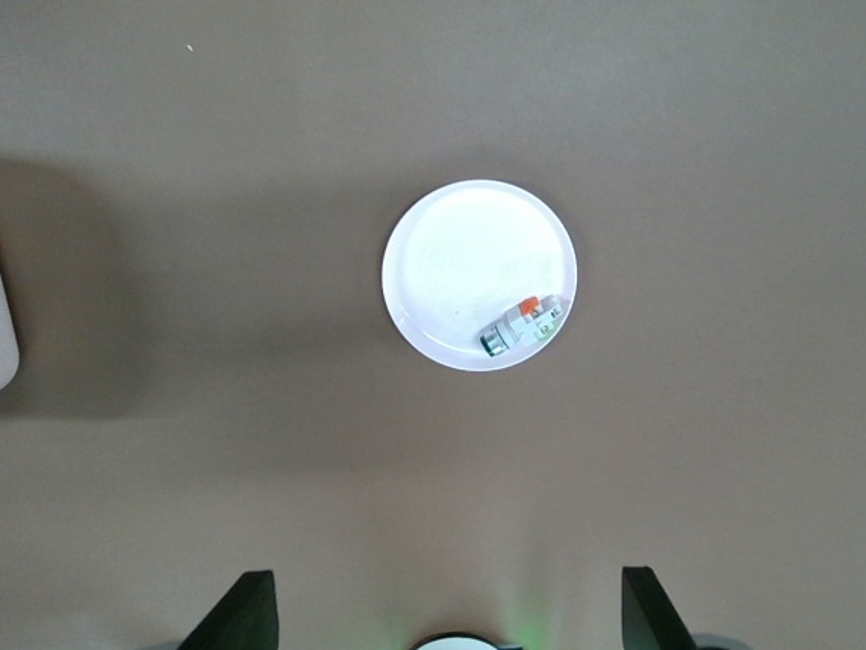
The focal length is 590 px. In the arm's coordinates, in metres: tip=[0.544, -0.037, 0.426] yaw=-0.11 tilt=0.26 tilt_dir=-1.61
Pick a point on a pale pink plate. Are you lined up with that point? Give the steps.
Pale pink plate: at (453, 273)
Going straight down, the gripper lands at: (463, 263)
Gap right in the picture ≈ -0.010 m
Gap up in the picture ≈ -0.010 m
Picture right, in the arm's axes = (cos(yaw), sin(yaw)) = (cos(-0.11), sin(-0.11)) = (0.994, -0.110)
Picture up, in the arm's axes = (-sin(yaw), cos(yaw)) = (0.110, 0.994)
Move = gap right * picture right + gap up * picture up = -0.010 * (0.994, -0.110) + (-0.010) * (0.110, 0.994) = (-0.011, -0.009) m
New position = tip + move = (0.544, -0.037) + (-0.011, -0.009) = (0.533, -0.046) m
Distance to move = sqrt((-0.011)^2 + (-0.009)^2) = 0.014 m
Lined up (within 0.02 m)? 0.014 < 0.02, so yes
